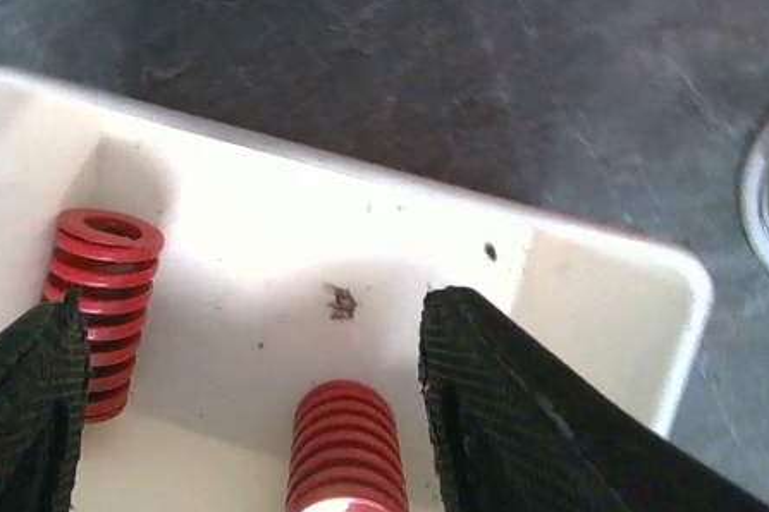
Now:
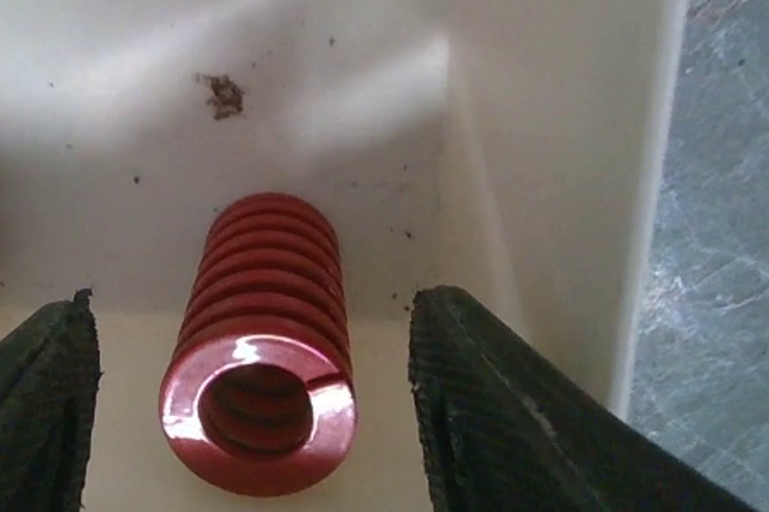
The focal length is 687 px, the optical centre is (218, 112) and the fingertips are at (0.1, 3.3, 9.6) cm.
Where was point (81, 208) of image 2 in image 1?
[212, 355]
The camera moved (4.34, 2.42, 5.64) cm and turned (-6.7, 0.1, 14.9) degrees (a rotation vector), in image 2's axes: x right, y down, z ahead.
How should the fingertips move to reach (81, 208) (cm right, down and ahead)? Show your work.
Match in image 1: (212, 355)
Lens distortion: small
Without the rotation = (212, 355) rotated by (6.7, -0.1, -14.9) degrees = (261, 262)
Disparity in x = 261 - 81 = 180 px
Pixels from centre = 261 - 218 = 43 px
Depth = (focal length * move right - pixels from centre * move ahead) / disparity = (687 * 4.34 - 43 * 5.64) / 180 = (2981.58 - 242.52) / 180 = 2739.06 / 180 = 15.2 cm
Right of the camera = (x - centre x) * depth / focal length = (81 - 218) * 15.2 / 687 = -3.0 cm
Down from the camera = (y - centre y) * depth / focal length = (208 - 112) * 15.2 / 687 = 2.1 cm
Offset = (right, down, depth) - fingertips = (-3.0, 2.1, 15.2) - (0.1, 3.3, 9.6) = (-3.1, -1.2, 5.6) cm
Between the fingers? no
